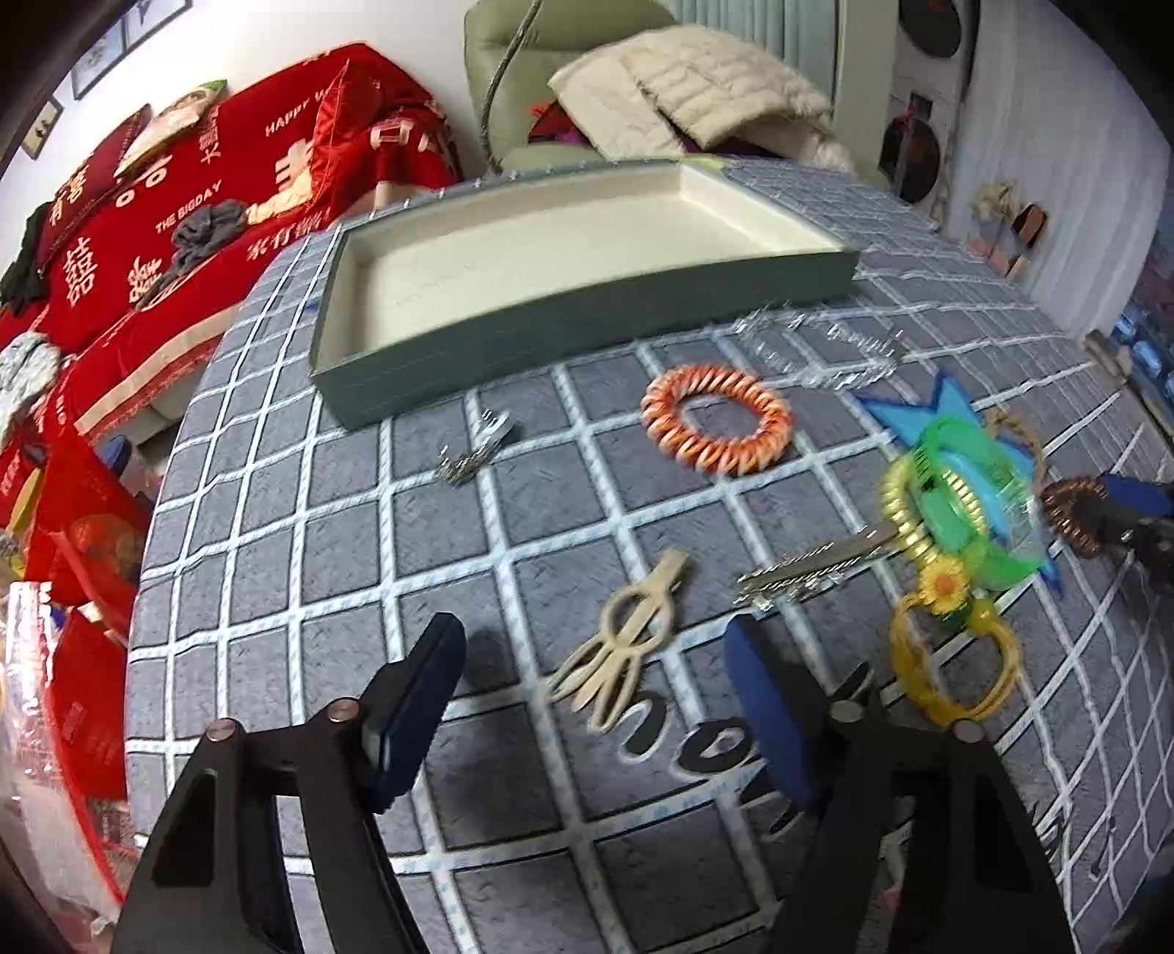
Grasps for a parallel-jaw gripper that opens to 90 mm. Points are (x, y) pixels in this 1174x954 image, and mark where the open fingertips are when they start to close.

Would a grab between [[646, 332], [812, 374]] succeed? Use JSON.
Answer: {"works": false, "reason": "misses"}

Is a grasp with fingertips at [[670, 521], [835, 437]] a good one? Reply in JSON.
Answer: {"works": false, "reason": "slips"}

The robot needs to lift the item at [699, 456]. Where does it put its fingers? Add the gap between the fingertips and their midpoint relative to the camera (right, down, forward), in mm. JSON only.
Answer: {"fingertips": [[616, 398], [814, 446]], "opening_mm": 80, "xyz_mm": [47, -31, 167]}

